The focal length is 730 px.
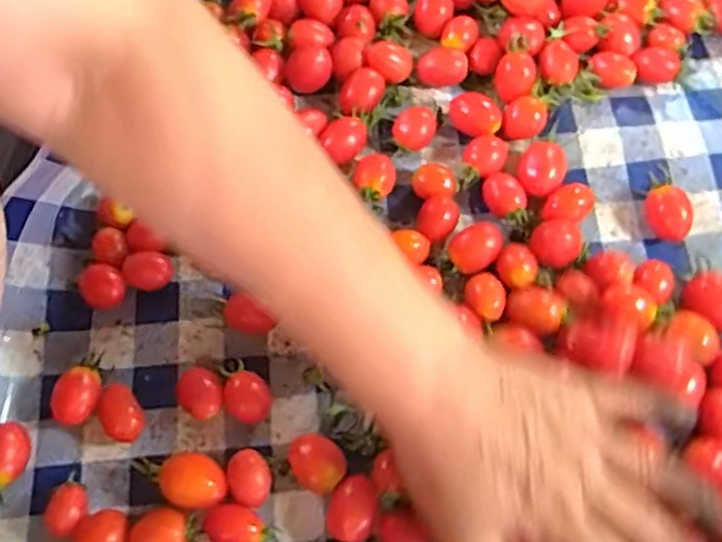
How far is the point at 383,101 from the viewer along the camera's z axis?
0.462m

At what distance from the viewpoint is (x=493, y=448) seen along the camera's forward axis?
321mm

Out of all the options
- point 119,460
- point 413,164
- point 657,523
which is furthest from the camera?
point 413,164

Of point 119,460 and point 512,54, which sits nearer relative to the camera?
point 119,460

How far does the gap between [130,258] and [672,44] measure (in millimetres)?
358

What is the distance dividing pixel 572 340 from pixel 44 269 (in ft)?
0.963

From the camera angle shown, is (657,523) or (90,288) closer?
(657,523)

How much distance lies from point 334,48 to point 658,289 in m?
0.241

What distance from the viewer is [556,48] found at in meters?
0.459

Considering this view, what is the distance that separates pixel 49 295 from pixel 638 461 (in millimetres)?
322

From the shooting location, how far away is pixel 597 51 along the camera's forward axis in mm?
464

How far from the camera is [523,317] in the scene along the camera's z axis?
39.3 cm

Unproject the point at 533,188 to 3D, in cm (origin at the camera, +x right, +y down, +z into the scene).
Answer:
(10.1, -4.8, 42.7)

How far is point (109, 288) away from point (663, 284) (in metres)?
0.303

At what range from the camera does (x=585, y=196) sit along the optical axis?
42.3cm

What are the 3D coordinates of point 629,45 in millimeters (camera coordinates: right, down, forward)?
(172, -145, 470)

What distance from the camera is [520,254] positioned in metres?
0.403

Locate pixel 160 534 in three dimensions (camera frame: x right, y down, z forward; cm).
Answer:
(-9.6, 12.6, 35.0)

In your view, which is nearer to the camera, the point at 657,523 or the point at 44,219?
the point at 657,523

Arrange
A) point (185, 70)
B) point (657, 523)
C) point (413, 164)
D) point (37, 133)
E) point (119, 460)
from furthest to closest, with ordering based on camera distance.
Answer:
point (413, 164) > point (119, 460) > point (657, 523) > point (37, 133) > point (185, 70)

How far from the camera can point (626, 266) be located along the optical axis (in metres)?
0.402

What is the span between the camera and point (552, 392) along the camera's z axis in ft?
1.134

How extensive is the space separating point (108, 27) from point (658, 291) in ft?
0.998
